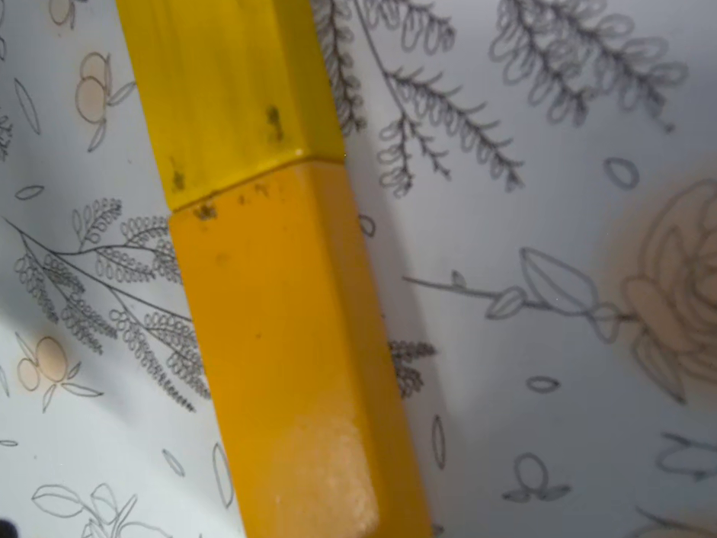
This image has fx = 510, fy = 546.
* **camera-to-pixel <385, 370> distance:** 0.086 meters.
* **range to pixel <487, 61>:** 0.079 meters.
* **camera range to pixel <569, 81>:** 0.075 meters.
